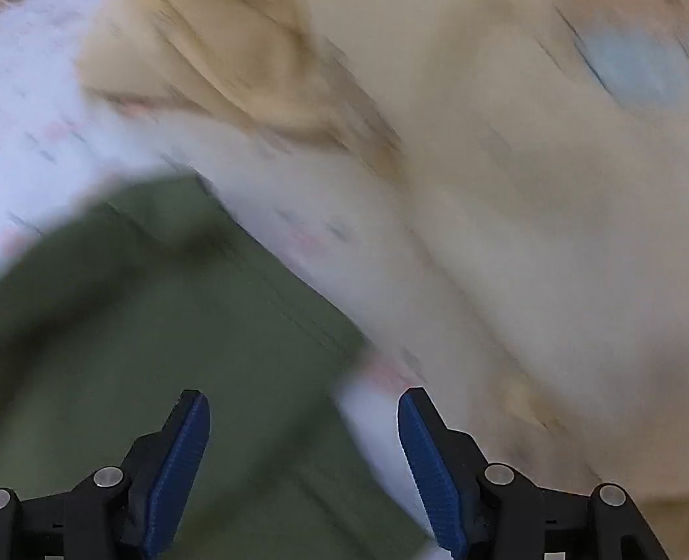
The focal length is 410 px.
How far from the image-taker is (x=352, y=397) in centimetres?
19.6

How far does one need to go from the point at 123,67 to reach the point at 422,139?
0.243m

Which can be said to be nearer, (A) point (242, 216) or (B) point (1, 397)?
(B) point (1, 397)

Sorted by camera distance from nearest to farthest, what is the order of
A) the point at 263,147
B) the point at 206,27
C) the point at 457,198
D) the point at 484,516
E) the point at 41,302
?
the point at 484,516
the point at 457,198
the point at 41,302
the point at 206,27
the point at 263,147

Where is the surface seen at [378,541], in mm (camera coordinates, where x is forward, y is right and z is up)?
(163, 19, -123)

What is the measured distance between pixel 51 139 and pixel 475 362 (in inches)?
13.63

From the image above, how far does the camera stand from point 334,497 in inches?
6.75

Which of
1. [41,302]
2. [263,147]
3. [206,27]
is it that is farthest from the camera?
[263,147]

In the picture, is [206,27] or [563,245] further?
[206,27]

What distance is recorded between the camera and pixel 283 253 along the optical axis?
0.234 m

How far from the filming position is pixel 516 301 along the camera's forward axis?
123mm

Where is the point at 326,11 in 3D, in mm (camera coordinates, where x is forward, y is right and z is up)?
(146, -5, 115)

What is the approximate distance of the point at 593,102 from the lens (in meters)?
0.090

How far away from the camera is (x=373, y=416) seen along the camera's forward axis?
0.193 meters

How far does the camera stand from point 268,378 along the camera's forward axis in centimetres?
19.7

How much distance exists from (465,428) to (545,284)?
0.110 metres

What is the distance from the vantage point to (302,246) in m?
0.239

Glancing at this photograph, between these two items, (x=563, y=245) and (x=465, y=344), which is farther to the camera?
(x=465, y=344)

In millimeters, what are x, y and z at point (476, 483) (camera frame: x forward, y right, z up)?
(75, 29, -43)

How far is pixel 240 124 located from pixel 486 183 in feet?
0.665

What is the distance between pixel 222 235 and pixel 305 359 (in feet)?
0.284

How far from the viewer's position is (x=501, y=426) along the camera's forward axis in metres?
0.197

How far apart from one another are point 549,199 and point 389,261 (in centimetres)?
13.4
